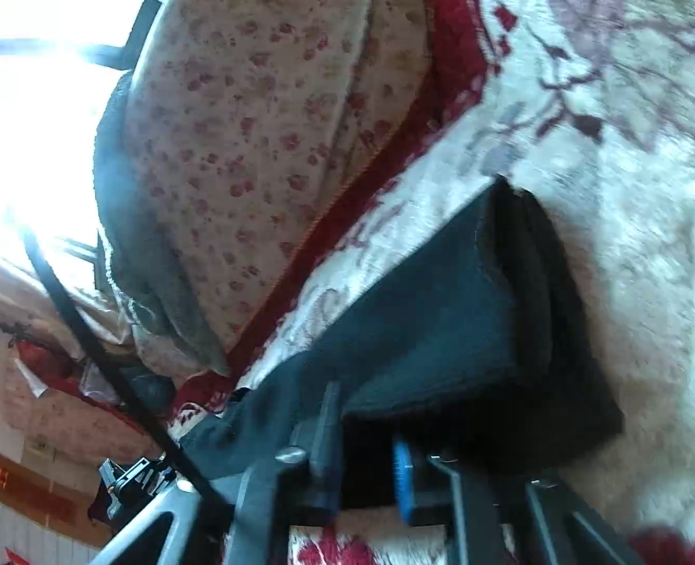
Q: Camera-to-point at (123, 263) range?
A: 27.0 inches
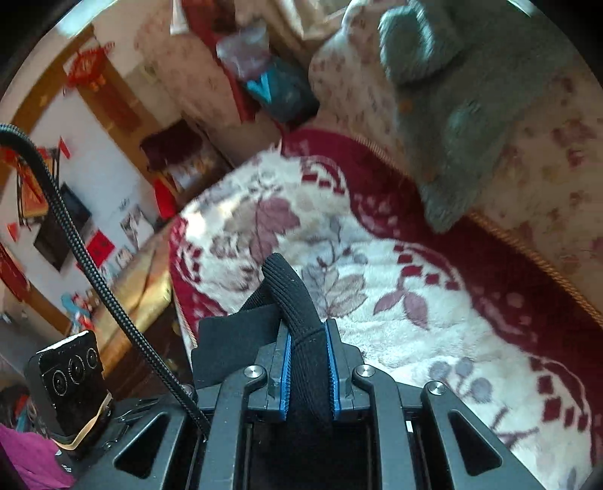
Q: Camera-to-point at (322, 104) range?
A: 23.0 inches
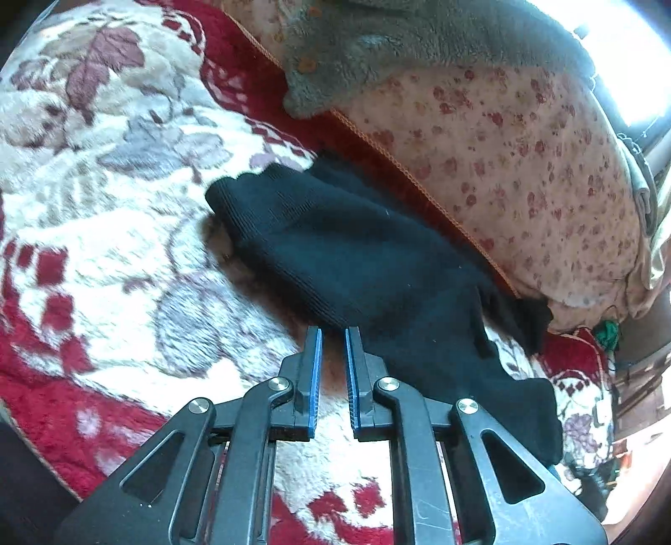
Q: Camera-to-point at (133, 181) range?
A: 5.7 inches
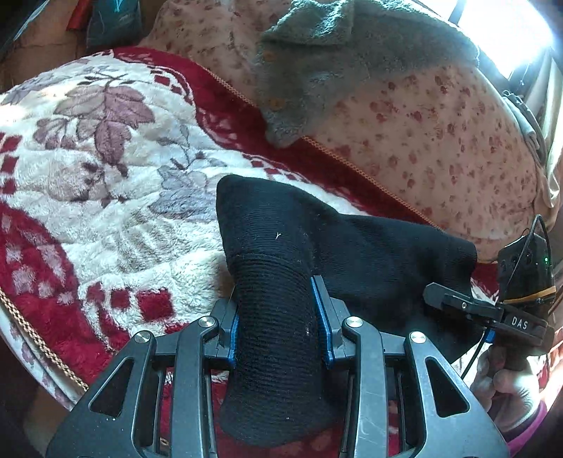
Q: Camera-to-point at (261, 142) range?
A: 15.5 inches
